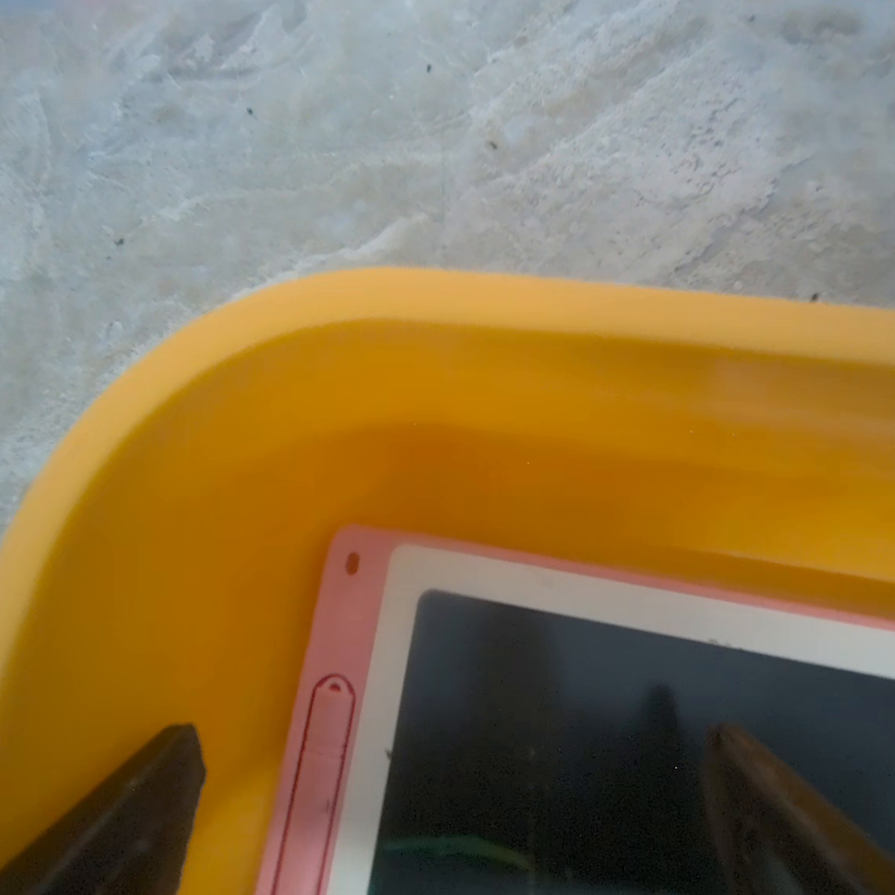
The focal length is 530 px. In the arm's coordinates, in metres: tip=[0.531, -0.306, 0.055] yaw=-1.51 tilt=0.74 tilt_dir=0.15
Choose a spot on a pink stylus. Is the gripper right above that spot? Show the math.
Pink stylus: pixel (320, 760)
Spot straight below the gripper: (463, 716)
Error right in the picture ≈ -0.033 m
Error up in the picture ≈ -0.009 m
Picture right, in the arm's axes = (cos(yaw), sin(yaw)) = (cos(-1.51), sin(-1.51)) = (0.061, -0.998)
Picture up, in the arm's axes = (-sin(yaw), cos(yaw)) = (0.998, 0.061)
Move = error right × picture right + error up × picture up = -0.033 × (0.061, -0.998) + (-0.009) × (0.998, 0.061) = (-0.011, 0.032) m
New position = tip + move = (0.531, -0.306) + (-0.011, 0.032) = (0.520, -0.274) m
Length of the move = √((-0.011)² + 0.032²) = 0.034 m
Lined up (within 0.02 m)? 0.034 ≥ 0.02, so no
